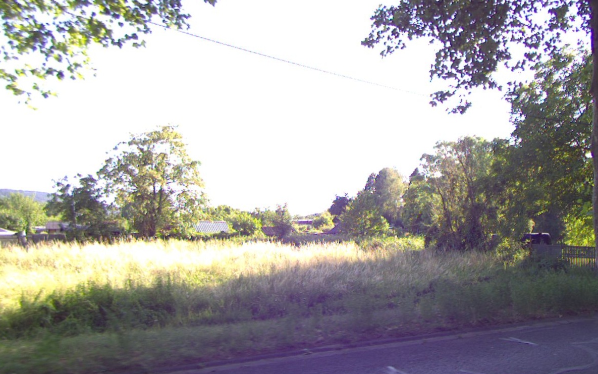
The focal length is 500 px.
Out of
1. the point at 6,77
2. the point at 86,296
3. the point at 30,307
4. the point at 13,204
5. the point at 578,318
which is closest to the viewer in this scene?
the point at 578,318

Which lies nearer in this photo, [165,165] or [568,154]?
[568,154]

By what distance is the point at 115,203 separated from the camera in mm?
42618

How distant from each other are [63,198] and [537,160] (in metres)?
35.1

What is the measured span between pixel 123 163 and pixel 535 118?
32289mm

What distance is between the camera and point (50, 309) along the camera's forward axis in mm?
11998

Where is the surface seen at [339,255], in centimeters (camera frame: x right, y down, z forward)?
(201, 325, 2407)

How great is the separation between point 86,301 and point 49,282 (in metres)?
3.75

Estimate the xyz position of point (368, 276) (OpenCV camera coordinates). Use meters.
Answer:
(2.43, 3.02, 17.15)

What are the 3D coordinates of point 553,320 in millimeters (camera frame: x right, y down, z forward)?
(3824, 1926, 7232)

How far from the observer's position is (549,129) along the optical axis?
26.8 m

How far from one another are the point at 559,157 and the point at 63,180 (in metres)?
36.4

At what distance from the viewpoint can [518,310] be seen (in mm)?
7597

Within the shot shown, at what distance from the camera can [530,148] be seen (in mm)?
27413

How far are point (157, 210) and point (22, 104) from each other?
3955 centimetres

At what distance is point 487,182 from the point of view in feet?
98.7

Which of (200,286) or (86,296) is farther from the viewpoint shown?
(200,286)

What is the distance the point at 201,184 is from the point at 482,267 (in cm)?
3403

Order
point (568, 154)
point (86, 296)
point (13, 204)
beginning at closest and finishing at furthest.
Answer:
point (86, 296)
point (568, 154)
point (13, 204)

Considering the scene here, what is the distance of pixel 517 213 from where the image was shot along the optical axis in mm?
26844

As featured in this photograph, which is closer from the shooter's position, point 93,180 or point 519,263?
point 519,263

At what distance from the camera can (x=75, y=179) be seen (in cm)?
4297

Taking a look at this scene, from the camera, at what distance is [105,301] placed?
1269 centimetres
